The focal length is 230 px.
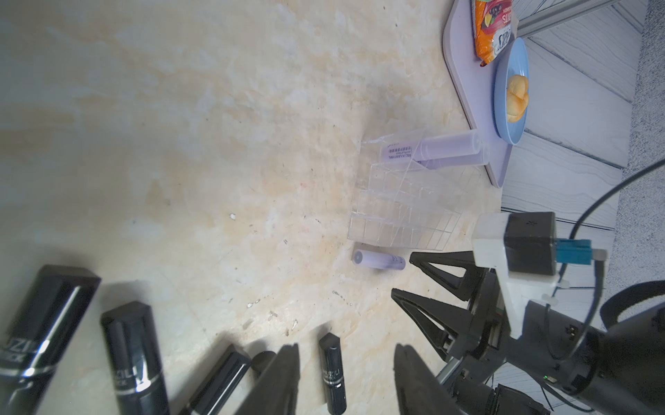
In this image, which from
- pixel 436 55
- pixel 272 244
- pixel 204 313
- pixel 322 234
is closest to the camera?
pixel 204 313

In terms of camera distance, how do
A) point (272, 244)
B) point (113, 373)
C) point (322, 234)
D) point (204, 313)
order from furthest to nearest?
point (322, 234)
point (272, 244)
point (204, 313)
point (113, 373)

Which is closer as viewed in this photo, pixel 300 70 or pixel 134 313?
pixel 134 313

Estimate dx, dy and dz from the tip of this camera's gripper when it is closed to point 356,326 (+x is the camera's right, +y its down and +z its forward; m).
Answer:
(0.017, 0.061, 0.163)

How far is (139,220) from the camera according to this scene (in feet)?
0.412

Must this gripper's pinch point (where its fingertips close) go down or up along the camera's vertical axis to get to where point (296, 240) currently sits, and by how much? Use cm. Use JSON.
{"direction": "up", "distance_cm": 3.4}

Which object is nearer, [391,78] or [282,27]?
[282,27]

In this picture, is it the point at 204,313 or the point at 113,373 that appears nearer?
the point at 113,373

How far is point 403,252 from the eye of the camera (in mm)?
309

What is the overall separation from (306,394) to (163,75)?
0.254 metres

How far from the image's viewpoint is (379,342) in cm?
29.2

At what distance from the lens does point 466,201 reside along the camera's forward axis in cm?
44.4

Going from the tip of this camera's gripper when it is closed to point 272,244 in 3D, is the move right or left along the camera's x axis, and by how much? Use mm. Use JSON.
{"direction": "left", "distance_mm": 53}

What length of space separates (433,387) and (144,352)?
5.53 inches

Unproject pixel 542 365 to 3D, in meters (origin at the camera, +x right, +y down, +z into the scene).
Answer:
(0.155, 0.104, 0.177)

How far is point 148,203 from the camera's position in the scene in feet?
0.419

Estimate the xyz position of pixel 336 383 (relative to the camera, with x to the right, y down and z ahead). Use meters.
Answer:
(-0.004, 0.144, 0.219)

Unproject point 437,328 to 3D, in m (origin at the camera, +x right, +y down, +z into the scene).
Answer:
(0.093, 0.098, 0.225)

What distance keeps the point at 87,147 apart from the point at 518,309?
0.269 meters

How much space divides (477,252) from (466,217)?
0.334 meters

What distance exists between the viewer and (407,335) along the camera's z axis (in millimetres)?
339

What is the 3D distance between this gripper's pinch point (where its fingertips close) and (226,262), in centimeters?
10.3

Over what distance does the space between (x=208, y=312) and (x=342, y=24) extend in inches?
9.54

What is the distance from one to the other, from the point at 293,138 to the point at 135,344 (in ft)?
0.500

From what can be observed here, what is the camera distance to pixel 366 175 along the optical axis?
24.5 centimetres

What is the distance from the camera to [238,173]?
0.519 feet

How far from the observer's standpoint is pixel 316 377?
226 millimetres
